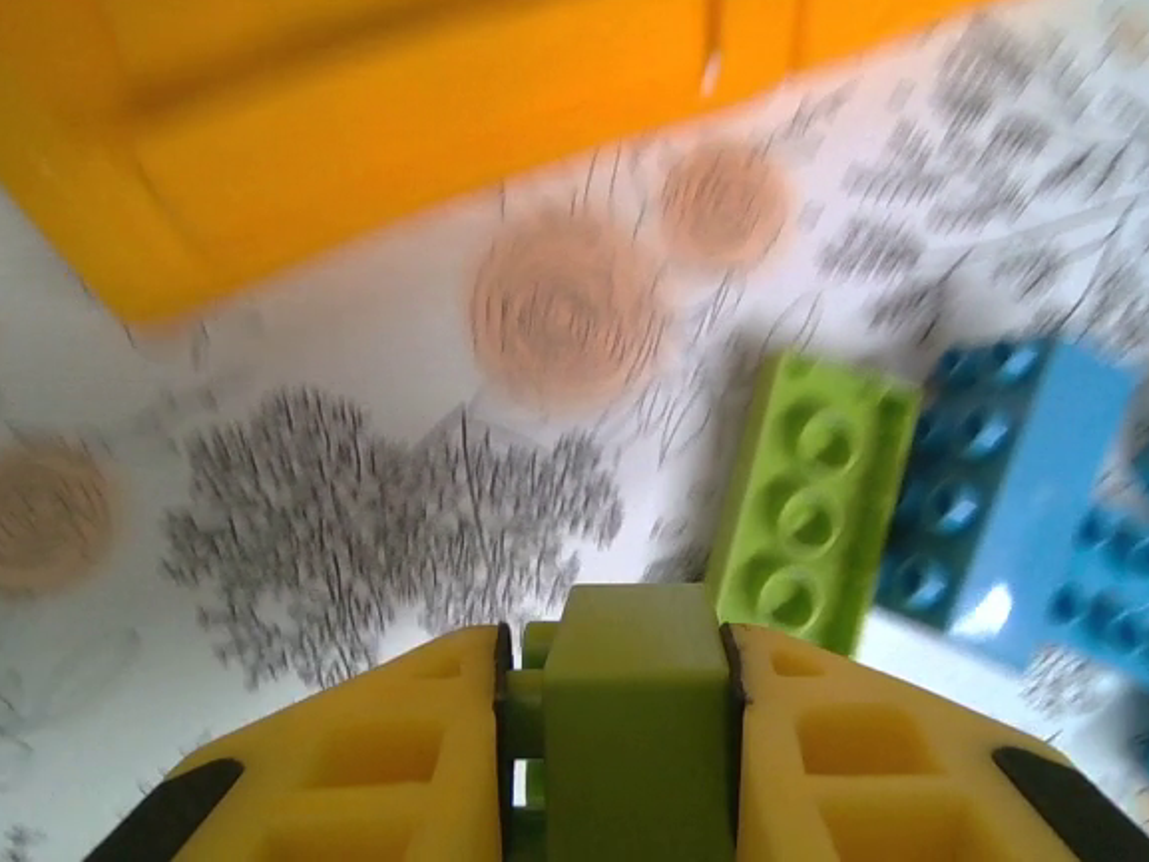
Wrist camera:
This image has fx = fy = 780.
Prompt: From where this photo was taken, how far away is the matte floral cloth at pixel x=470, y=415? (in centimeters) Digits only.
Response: 15.5

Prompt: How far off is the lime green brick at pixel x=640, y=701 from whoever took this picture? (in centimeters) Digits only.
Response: 7.5

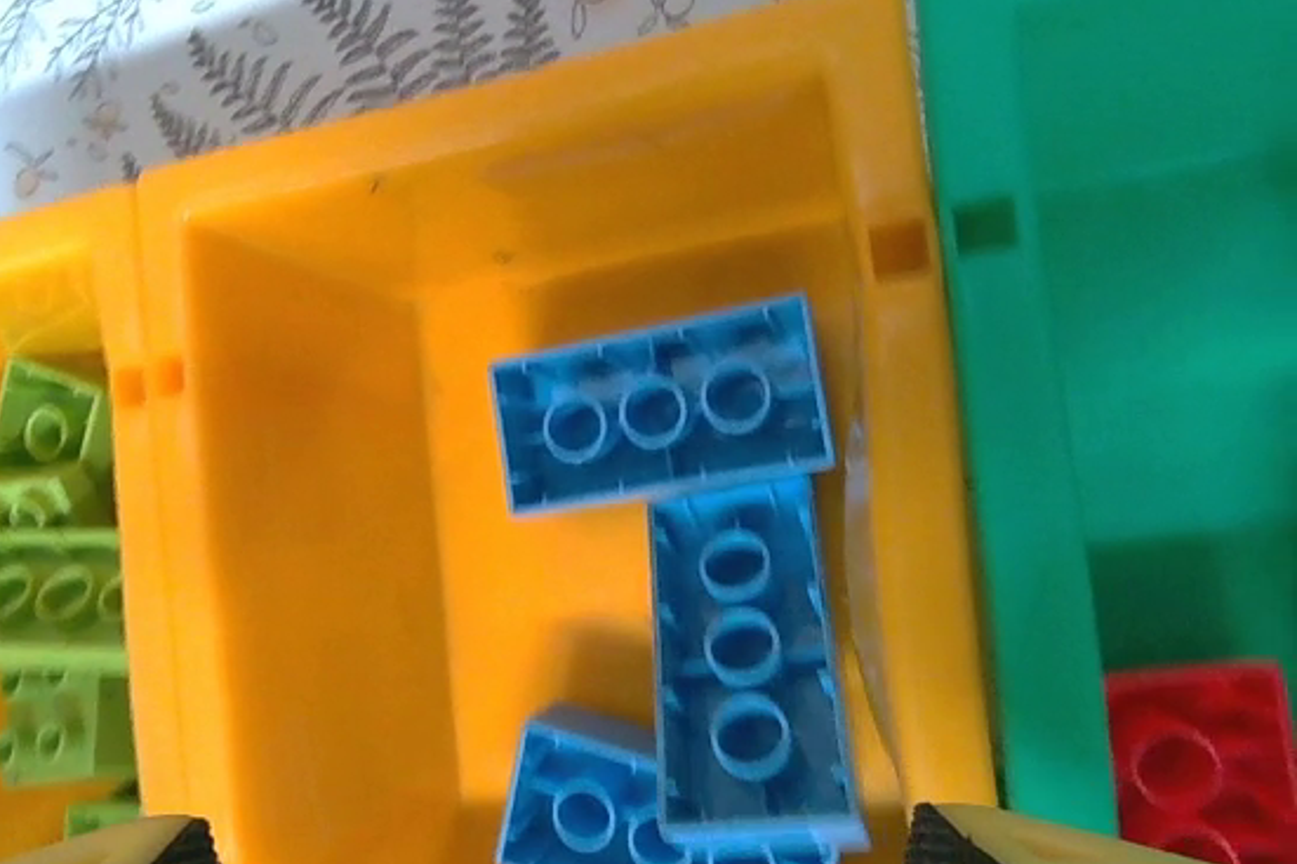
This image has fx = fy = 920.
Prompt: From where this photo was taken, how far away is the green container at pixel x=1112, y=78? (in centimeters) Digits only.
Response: 12.5

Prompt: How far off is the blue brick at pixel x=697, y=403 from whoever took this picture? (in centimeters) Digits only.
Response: 17.4

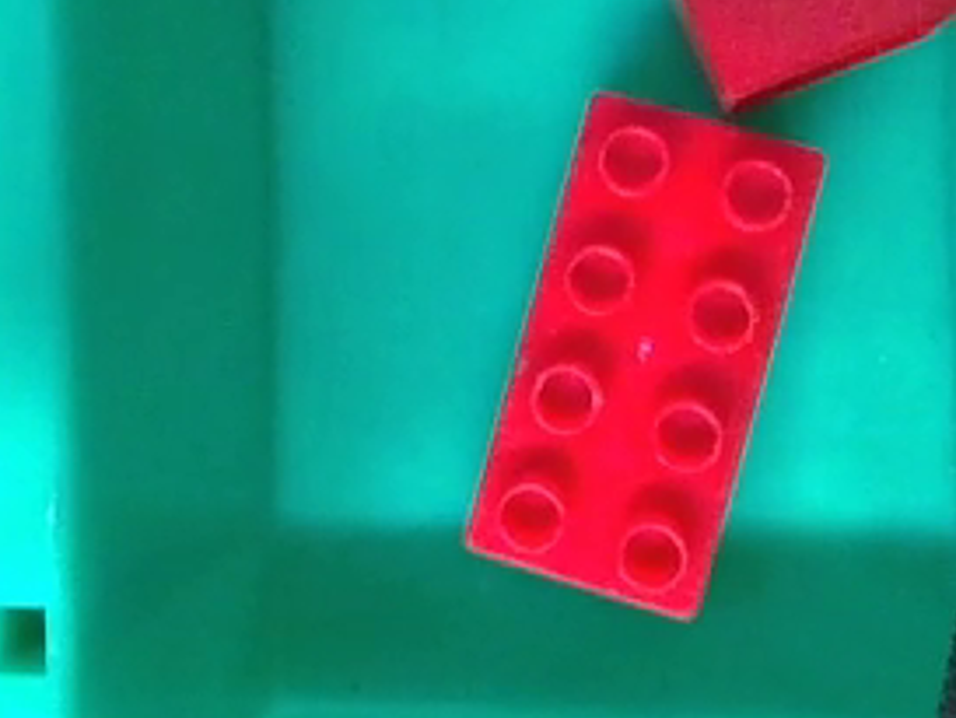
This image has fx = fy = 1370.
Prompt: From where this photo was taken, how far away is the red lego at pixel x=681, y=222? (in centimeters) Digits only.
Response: 17.8

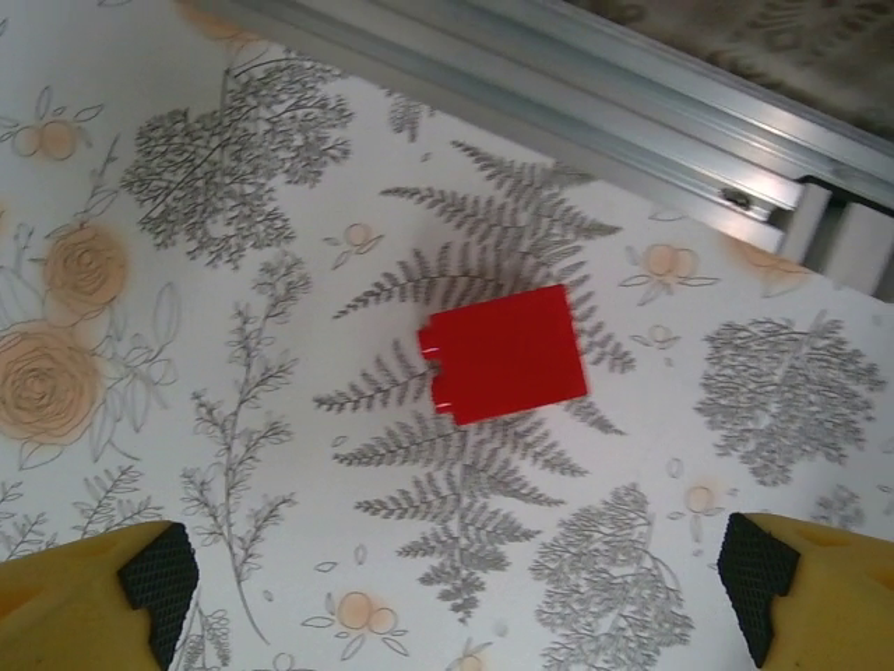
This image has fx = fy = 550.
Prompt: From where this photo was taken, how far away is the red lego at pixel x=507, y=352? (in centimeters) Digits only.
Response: 15.2

